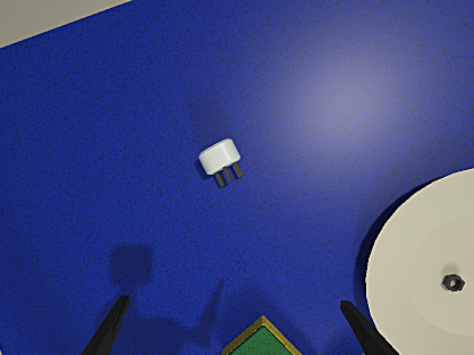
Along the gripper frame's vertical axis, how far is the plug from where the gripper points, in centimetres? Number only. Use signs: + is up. +2.7
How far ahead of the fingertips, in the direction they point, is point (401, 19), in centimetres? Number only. 25.8
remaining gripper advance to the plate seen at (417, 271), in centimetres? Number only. 19.1
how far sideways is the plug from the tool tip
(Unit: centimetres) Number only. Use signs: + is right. -0.3
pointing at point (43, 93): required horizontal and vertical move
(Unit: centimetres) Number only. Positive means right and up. (-21.6, +9.4)
